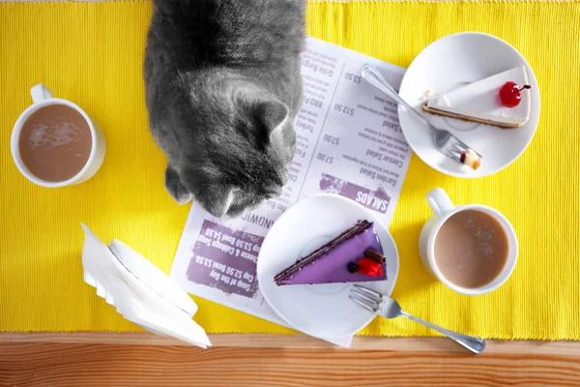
The longest visible dimension of the purple cake slice at 337,259 is 12 centimetres.
The white plate at 452,74 is roughly 16 centimetres across.
Regardless of how they appear in the image, the bigger of the paper menu and the silver fork at 396,312 is the paper menu.
The maximum extent of the white folded napkin is roughly 17 centimetres.
By my estimate, the silver fork at 396,312 is 68 centimetres from the camera.
Of the purple cake slice at 337,259 and the white folded napkin, the more remote from the camera is the purple cake slice.
